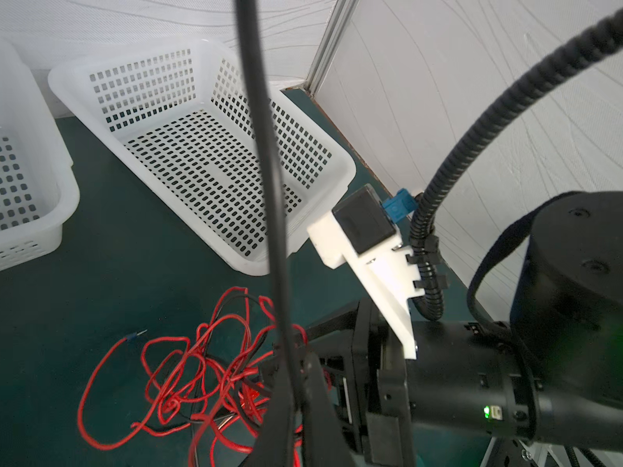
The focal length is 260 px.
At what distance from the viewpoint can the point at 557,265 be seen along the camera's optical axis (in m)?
0.101

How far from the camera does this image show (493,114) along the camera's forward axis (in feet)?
0.272

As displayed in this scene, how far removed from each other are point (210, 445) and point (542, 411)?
289 millimetres

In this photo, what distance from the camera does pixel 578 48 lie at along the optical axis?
66 mm

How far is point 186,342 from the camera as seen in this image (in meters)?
0.307

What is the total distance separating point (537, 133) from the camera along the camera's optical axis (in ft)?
1.433

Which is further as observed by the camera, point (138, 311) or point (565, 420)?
point (138, 311)

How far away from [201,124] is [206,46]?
11.8cm

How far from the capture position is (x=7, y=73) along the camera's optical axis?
266 millimetres

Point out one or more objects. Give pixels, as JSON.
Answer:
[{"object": "taut black cable", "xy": [269, 202]}]

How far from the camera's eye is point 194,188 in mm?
395

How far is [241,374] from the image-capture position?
0.695ft

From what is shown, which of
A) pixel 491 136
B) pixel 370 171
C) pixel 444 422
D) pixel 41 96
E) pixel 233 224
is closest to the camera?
pixel 491 136

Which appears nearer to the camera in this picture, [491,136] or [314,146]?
[491,136]

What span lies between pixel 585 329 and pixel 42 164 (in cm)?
44.6

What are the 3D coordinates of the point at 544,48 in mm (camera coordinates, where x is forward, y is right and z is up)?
(397, 338, 254)

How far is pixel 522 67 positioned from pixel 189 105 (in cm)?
55.1

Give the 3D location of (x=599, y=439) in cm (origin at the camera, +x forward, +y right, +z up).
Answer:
(13.1, 12.9, -8.7)
